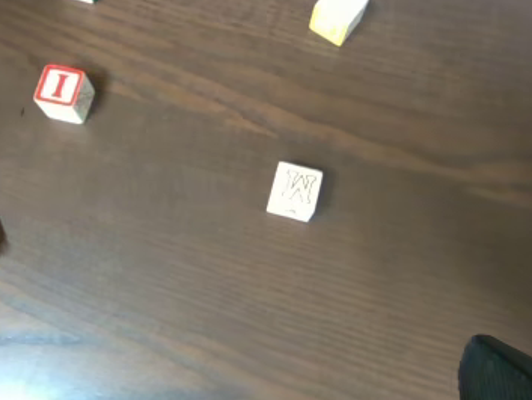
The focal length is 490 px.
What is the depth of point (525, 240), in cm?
33.9
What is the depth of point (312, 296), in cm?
33.4
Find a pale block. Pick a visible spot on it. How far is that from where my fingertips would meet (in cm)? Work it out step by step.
Where the fingertips would meet: pixel (212, 375), depth ~ 9.5 cm
Pale block: pixel (294, 198), depth ~ 32.3 cm
Forward = object depth - fingertip depth = 32.3 - 9.5 = 22.8 cm
Right of the fingertips ~ 5.3 cm
Down from the fingertips ~ -3.3 cm
Total distance = sqrt(forward**2 + right**2 + down**2) = sqrt(22.8**2 + 5.3**2 + (-3.3)**2) = 23.6 cm
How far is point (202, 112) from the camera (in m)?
0.374
